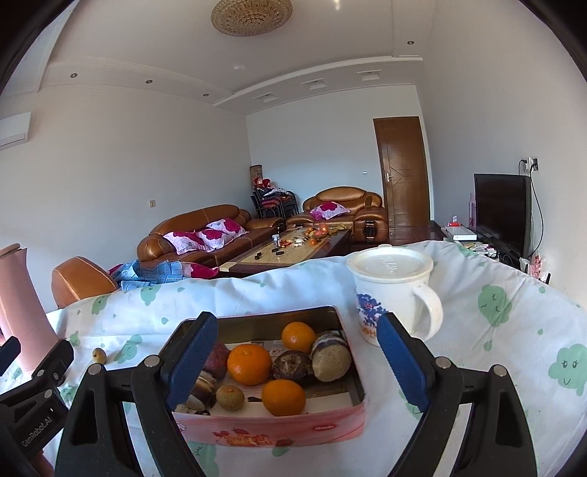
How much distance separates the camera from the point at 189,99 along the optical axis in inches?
112.57

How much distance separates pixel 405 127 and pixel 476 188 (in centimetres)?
282.0

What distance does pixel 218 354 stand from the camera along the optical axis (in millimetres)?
209

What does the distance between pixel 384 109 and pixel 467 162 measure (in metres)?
2.24

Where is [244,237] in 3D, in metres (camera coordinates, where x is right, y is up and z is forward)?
(-0.689, 0.208, 2.980)

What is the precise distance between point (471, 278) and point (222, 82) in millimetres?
3983

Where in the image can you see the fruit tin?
(352,361)

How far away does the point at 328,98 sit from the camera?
3.67 metres

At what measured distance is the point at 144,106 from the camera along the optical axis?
83.59 inches

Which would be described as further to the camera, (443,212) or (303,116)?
(303,116)

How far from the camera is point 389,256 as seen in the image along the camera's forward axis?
10.60 inches

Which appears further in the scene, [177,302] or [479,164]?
[479,164]

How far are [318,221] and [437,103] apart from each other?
2686mm

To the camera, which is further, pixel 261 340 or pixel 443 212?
pixel 443 212

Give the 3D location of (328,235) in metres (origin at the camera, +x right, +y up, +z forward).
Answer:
(0.313, 0.171, 2.165)

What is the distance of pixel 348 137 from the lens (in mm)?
3804

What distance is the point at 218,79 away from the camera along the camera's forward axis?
2590 millimetres

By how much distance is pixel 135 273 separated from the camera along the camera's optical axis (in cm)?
114.0
